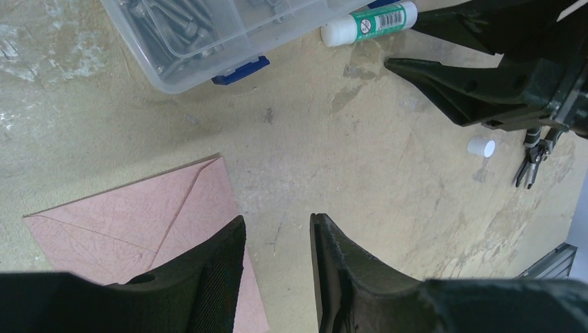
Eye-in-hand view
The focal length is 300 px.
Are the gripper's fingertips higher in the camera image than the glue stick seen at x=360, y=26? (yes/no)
No
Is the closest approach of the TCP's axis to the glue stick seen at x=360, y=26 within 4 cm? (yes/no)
No
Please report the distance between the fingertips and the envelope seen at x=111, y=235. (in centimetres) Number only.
11.1
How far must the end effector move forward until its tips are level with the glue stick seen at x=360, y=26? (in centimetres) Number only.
12.7
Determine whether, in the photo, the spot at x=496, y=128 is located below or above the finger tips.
Above
